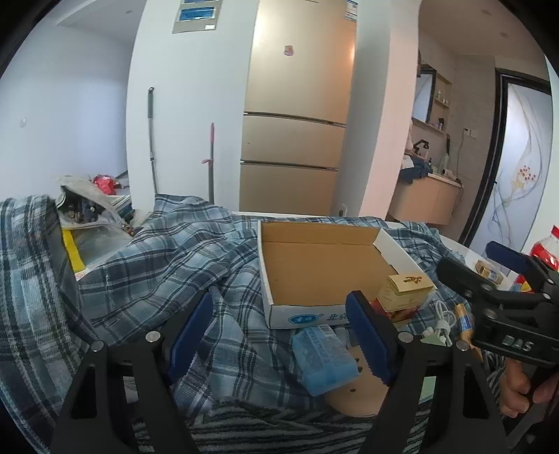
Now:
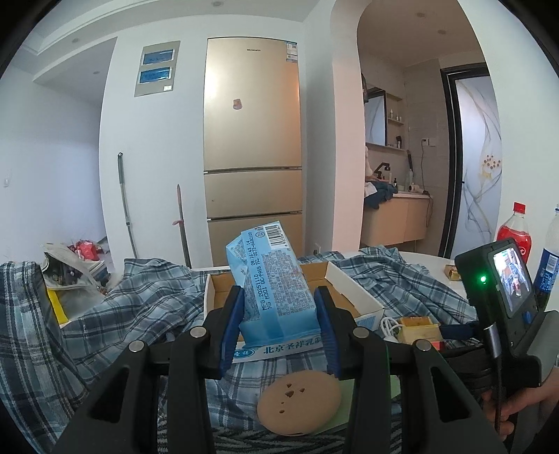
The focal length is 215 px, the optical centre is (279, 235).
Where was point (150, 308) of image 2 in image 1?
[188, 253]
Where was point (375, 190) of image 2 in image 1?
[411, 165]
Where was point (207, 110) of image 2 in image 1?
[255, 51]
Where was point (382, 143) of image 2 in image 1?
[423, 120]
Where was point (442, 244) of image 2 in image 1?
[462, 236]
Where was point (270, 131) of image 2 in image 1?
[319, 83]
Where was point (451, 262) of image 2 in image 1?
[480, 258]
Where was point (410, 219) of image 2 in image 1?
[438, 202]
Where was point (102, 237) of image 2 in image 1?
[121, 172]
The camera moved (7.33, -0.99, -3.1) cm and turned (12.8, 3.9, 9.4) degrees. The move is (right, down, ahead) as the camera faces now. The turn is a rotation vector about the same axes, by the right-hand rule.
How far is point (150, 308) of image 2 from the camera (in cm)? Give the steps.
Match in image 1: (188, 253)
Lens distortion: too large to triangulate
Estimated depth ~ 28.6 cm
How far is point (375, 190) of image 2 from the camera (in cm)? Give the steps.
Match in image 1: (411, 165)
Lens distortion: too large to triangulate
Estimated depth ~ 137.3 cm
